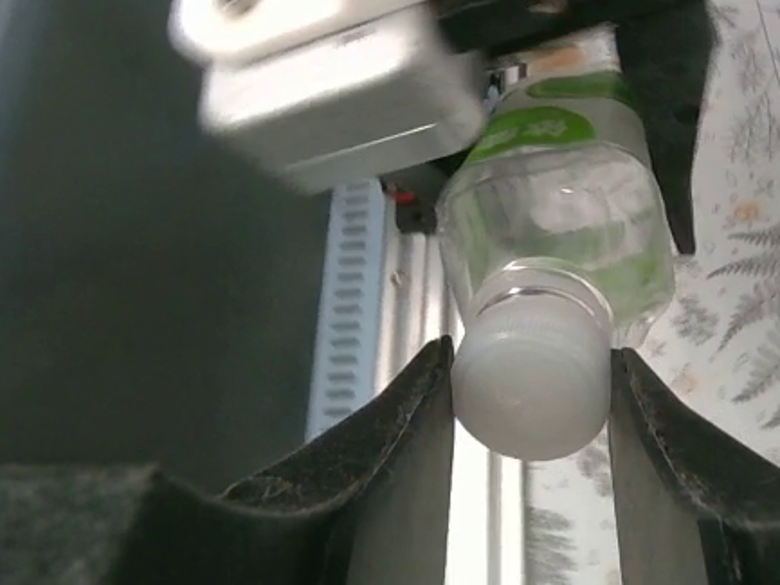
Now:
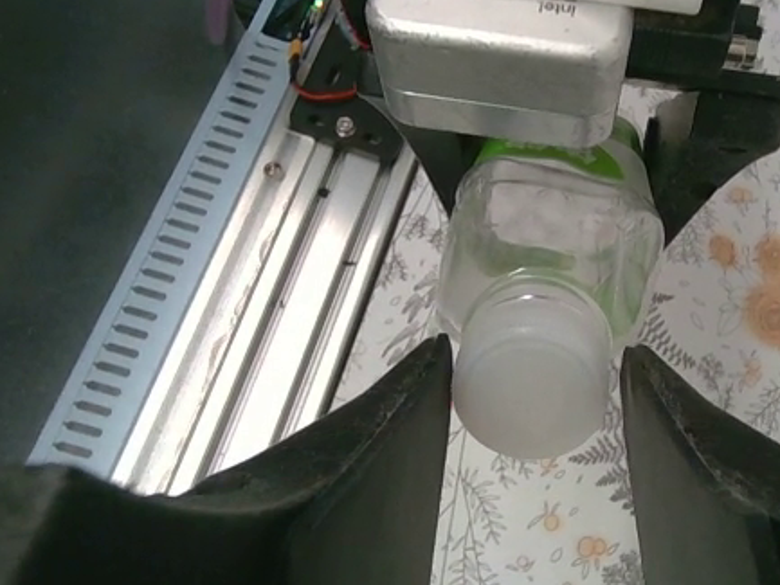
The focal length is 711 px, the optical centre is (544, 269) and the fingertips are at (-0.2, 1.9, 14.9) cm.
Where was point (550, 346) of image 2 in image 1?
[531, 346]
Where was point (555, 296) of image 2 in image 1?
[548, 282]
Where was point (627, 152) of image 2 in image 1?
[608, 104]
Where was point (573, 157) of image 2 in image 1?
[541, 135]
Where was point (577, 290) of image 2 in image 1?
[564, 271]
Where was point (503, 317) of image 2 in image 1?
[487, 324]
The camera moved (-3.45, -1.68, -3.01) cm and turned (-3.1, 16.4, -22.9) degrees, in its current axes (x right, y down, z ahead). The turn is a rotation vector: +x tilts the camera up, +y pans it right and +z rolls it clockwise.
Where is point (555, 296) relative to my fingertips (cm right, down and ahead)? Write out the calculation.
In image 1: (548, 282)
Lens distortion: small
Without the rotation = (548, 282) rotated by (3.1, -16.4, 22.9) degrees = (347, 203)
Shift in x = 347 − 555 = -208 px
Pixels from centre = 347 − 544 = -197 px
Depth = (focal length × move right − pixels from centre × move ahead) / shift = (711 × (-3.45) − (-197) × (-3.01)) / (-208) = (-2452.95 − 592.97) / (-208) = -3045.92 / (-208) = 14.6 cm
Right of the camera = (x − centre x) × depth / focal length = (555 − 544) × 14.6 / 711 = 0.2 cm
Down from the camera = (y − centre y) × depth / focal length = (296 − 269) × 14.6 / 711 = 0.6 cm
From the fingertips = (right, down, depth) − fingertips = (0.2, 0.6, 14.6) − (-0.2, 1.9, 14.9) = (0.4, -1.3, -0.3) cm
Between the fingers? maybe
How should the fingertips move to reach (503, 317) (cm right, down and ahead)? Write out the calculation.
In image 1: (487, 324)
Lens distortion: small
Without the rotation = (487, 324) rotated by (3.1, -16.4, 22.9) degrees = (266, 218)
Shift in x = 266 − 503 = -237 px
Pixels from centre = 266 − 544 = -278 px
Depth = (focal length × move right − pixels from centre × move ahead) / shift = (711 × (-3.45) − (-278) × (-3.01)) / (-237) = (-2452.95 − 836.78) / (-237) = -3289.73 / (-237) = 13.9 cm
Right of the camera = (x − centre x) × depth / focal length = (503 − 544) × 13.9 / 711 = -0.8 cm
Down from the camera = (y − centre y) × depth / focal length = (317 − 269) × 13.9 / 711 = 0.9 cm
From the fingertips = (right, down, depth) − fingertips = (-0.8, 0.9, 13.9) − (-0.2, 1.9, 14.9) = (-0.6, -1.0, -1.0) cm
Between the fingers? maybe
